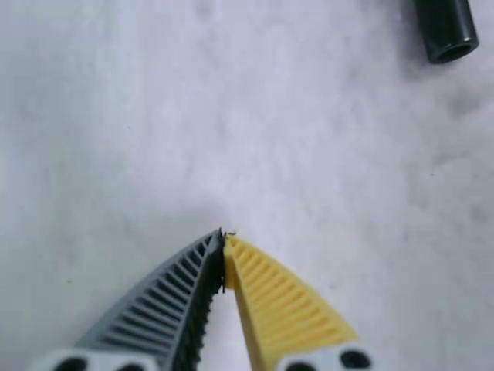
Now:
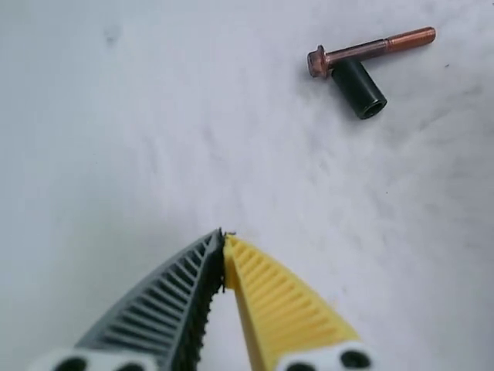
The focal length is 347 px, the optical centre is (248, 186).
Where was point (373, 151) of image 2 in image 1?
[432, 111]
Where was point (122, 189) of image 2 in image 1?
[54, 50]
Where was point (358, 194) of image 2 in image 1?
[394, 164]
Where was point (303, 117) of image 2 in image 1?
[353, 32]
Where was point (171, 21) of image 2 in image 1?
out of view
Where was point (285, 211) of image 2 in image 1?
[289, 157]
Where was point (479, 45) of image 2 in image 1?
out of view
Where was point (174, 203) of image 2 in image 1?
[131, 96]
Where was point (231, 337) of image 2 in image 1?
hidden
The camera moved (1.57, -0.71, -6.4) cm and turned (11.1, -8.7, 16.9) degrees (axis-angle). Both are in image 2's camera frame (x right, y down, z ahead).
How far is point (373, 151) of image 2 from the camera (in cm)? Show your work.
Same point in image 1: (432, 111)
Lens distortion: small
Without the rotation = (432, 111) rotated by (-11.1, 8.7, -16.9) degrees = (473, 114)
Shift in x = 473 - 373 = 100 px
Pixels from centre = 473 - 248 = 225 px
Depth = (focal length * move right - pixels from centre * move ahead) / shift = (347 * 1.57 - 225 * (-6.4)) / 100 = (544.79 - (-1440)) / 100 = 1984.79 / 100 = 19.8 cm
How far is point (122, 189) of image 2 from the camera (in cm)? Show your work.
Same point in image 1: (54, 50)
Lens distortion: small
Without the rotation = (54, 50) rotated by (-11.1, 8.7, -16.9) degrees = (106, 176)
Shift in x = 106 - 122 = -16 px
Pixels from centre = 106 - 248 = -142 px
Depth = (focal length * move right - pixels from centre * move ahead) / shift = (347 * 1.57 - (-142) * (-6.4)) / (-16) = (544.79 - 908.8) / (-16) = -364.01 / (-16) = 22.8 cm
